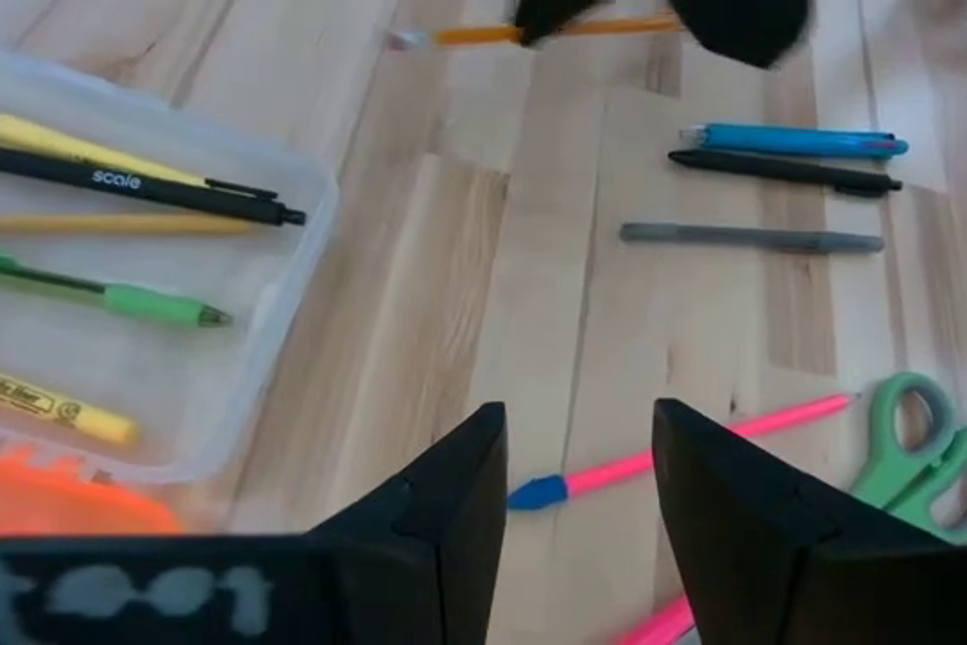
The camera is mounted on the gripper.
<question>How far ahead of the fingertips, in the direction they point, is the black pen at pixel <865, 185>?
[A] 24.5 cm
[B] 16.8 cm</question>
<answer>[A] 24.5 cm</answer>
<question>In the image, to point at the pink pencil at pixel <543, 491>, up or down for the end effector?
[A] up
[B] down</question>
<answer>[B] down</answer>
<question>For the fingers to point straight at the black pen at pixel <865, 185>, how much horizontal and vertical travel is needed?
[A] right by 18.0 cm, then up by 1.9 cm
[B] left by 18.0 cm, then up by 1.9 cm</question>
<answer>[A] right by 18.0 cm, then up by 1.9 cm</answer>
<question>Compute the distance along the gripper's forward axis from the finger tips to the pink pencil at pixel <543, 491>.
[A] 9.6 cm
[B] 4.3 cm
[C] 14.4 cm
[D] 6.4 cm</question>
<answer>[A] 9.6 cm</answer>
